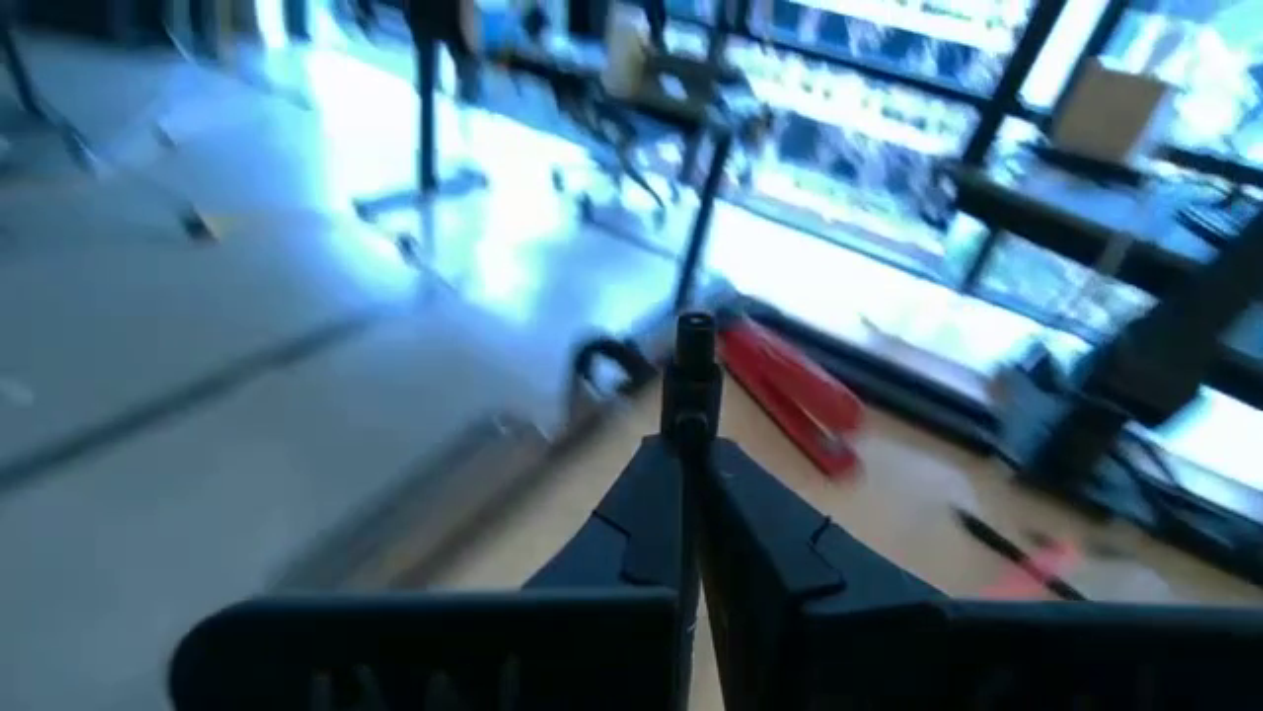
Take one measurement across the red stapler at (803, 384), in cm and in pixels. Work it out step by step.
Physical size ≈ 6.4 cm
Edge pixels: (772, 416), (821, 367)
Size in pixels = √((821 − 772)² + (416 − 367)²) = 69 px
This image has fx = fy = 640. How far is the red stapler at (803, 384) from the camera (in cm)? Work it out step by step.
Depth = focal length × physical size ÷ size in pixels = 640 × 6.4 ÷ 69 = 59.4 cm
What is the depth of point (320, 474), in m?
1.53
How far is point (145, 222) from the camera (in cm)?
234.4
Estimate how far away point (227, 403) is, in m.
1.68
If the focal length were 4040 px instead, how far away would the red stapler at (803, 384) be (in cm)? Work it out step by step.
Depth = focal length × physical size ÷ size in pixels = 4040 × 6.4 ÷ 69 = 374.7 cm
